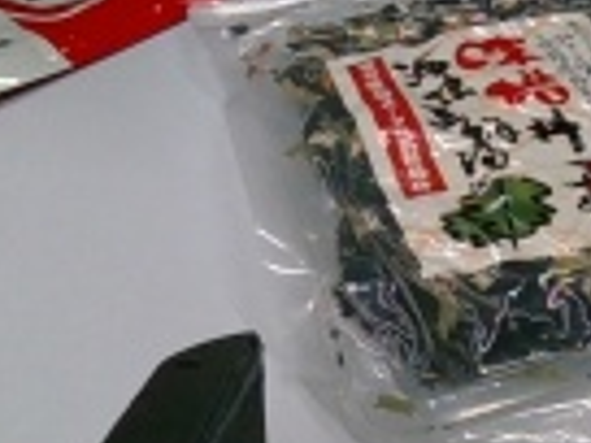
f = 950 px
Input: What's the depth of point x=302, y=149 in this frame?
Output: 30.4 centimeters
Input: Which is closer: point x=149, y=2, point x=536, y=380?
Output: point x=536, y=380
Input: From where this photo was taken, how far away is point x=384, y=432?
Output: 22.1 centimeters
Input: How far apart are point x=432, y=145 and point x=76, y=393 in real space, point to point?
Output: 12.8 centimeters
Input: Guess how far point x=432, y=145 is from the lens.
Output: 29.6 centimeters
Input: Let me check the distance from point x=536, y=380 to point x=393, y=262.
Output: 5.3 centimeters
